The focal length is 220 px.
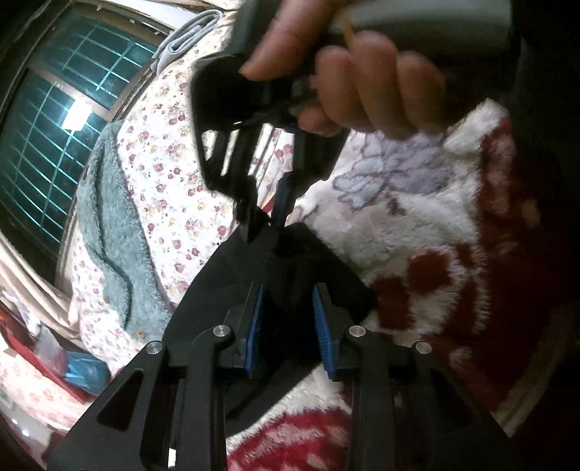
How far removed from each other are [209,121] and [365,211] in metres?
0.14

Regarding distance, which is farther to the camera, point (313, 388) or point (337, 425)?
point (313, 388)

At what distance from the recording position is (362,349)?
68 millimetres

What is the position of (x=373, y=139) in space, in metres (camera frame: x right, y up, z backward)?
(0.100, 0.113, -0.227)

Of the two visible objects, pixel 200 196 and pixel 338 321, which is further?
pixel 200 196

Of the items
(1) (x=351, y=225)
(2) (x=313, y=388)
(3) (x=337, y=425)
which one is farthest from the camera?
(1) (x=351, y=225)

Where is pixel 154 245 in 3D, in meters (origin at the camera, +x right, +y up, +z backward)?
(-0.364, -0.025, -0.539)

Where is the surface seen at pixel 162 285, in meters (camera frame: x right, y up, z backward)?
(-0.341, -0.134, -0.533)

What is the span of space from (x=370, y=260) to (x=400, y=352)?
88 millimetres

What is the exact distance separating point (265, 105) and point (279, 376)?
0.17 metres

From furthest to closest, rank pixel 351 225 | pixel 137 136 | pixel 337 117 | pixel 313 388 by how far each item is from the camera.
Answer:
pixel 137 136, pixel 351 225, pixel 313 388, pixel 337 117

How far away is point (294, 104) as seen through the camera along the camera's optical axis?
0.10 meters

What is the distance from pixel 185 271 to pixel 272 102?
520 millimetres

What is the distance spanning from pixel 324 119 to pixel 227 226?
1.475ft

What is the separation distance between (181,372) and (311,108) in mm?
121

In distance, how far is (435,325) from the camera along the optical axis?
0.09 m

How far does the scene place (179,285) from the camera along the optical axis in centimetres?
52.8

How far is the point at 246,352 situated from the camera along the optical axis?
0.227ft

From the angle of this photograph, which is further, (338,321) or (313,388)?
(313,388)

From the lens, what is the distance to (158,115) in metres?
0.50

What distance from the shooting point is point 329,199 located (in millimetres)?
233

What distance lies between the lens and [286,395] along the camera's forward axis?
13.8 cm

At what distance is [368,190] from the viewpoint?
190 mm
